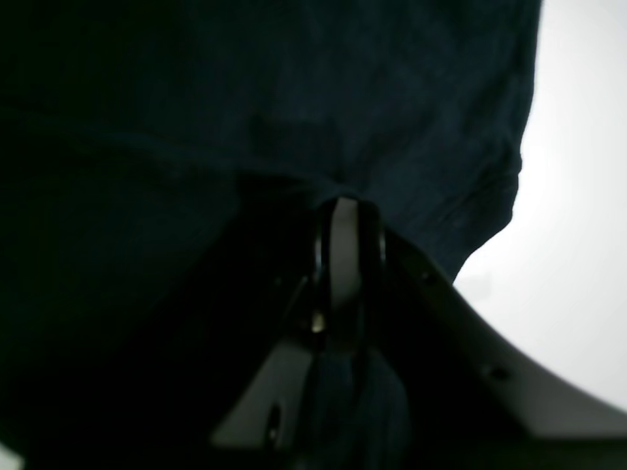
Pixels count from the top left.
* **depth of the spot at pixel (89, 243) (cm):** 11.2
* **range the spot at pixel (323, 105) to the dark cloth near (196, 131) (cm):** 4.4
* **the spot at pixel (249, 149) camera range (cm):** 12.3
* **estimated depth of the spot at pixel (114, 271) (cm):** 11.3
